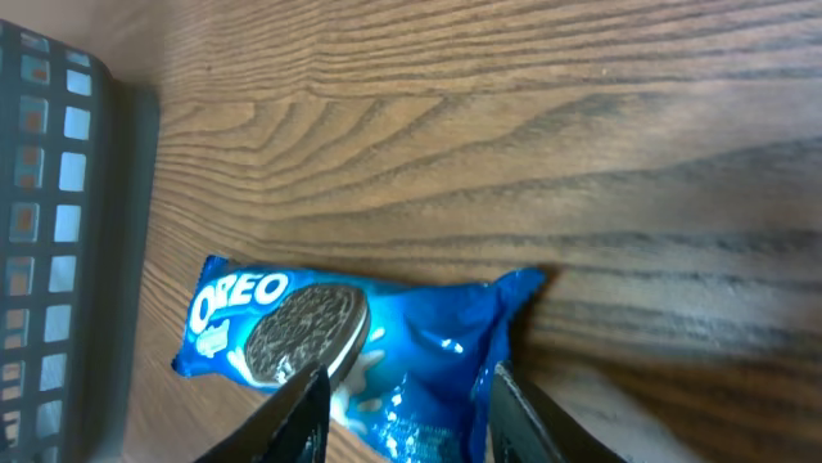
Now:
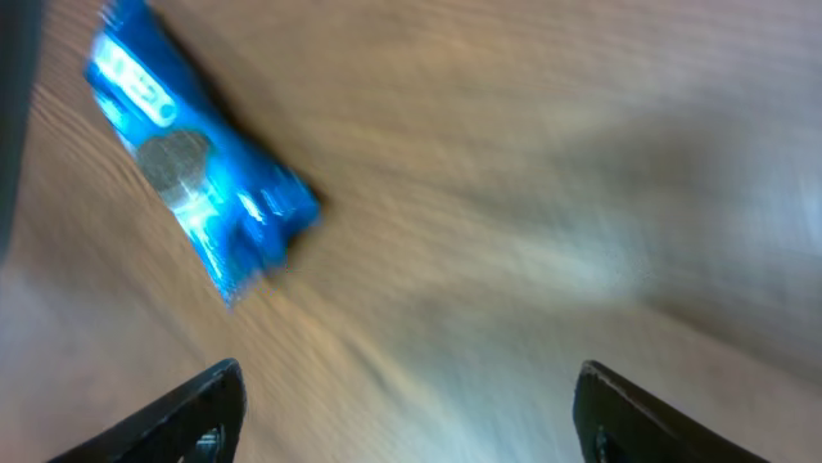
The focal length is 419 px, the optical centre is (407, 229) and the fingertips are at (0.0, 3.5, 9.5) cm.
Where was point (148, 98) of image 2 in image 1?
[249, 289]
